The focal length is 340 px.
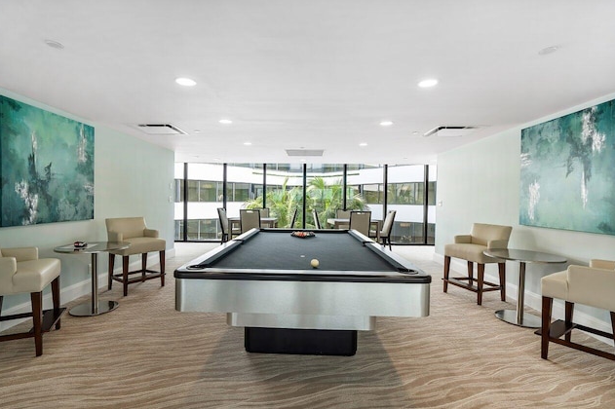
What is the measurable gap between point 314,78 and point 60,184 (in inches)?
130

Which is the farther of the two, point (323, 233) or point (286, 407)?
point (323, 233)

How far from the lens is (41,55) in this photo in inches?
97.0

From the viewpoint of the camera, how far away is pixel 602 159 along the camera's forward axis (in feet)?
11.0

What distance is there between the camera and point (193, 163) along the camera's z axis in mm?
9678

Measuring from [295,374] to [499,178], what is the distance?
165 inches

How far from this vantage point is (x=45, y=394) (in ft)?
7.47

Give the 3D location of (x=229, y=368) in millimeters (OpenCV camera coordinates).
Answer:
(-597, 1257, 2636)

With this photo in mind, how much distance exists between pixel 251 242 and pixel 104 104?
7.28 feet

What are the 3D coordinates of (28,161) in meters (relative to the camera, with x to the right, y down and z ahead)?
(-2.91, -0.45, 3.58)

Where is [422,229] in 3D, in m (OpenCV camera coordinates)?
(3.24, 0.70, 9.72)

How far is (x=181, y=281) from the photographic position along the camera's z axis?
6.63 feet

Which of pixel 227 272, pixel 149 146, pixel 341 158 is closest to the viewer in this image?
pixel 227 272

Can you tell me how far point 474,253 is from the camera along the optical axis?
4351mm

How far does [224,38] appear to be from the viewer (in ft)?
7.17

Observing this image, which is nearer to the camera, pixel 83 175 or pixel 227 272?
pixel 227 272

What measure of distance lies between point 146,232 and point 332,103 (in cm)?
349

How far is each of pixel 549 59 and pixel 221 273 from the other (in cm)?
266

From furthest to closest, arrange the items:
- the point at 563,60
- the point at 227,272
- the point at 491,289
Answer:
1. the point at 491,289
2. the point at 563,60
3. the point at 227,272

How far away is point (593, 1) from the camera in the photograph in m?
1.72

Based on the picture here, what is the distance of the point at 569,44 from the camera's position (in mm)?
2186

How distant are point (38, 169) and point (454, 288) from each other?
217 inches

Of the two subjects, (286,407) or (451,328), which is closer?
(286,407)
